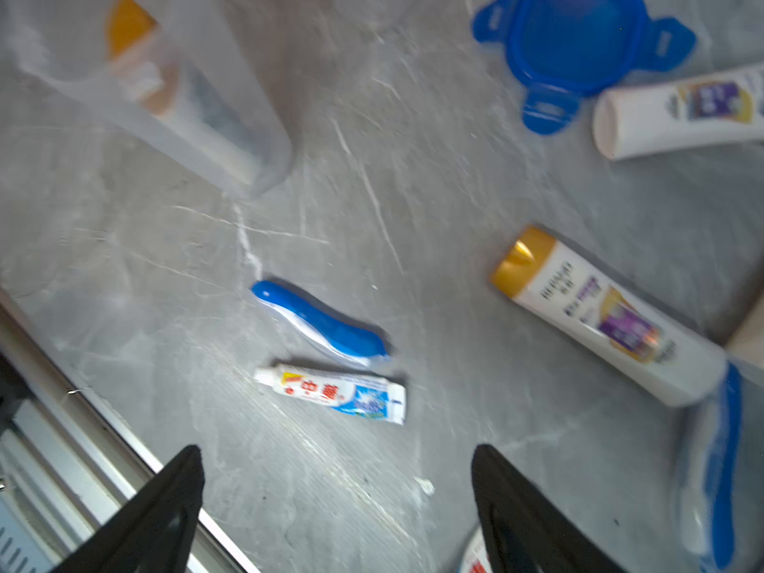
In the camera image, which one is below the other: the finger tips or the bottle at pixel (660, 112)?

The finger tips appear below the bottle at pixel (660, 112) in the camera image.

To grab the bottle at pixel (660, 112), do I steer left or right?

Right.

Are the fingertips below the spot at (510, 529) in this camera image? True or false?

False.

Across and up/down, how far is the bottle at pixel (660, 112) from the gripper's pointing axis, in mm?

It's 185 mm right and 85 mm up.

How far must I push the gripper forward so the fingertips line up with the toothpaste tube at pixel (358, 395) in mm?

I'd say 100 mm.

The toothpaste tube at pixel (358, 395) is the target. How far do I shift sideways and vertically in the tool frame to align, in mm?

It's 13 mm right and 75 mm down.

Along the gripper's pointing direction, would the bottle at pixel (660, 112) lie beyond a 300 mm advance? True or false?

false

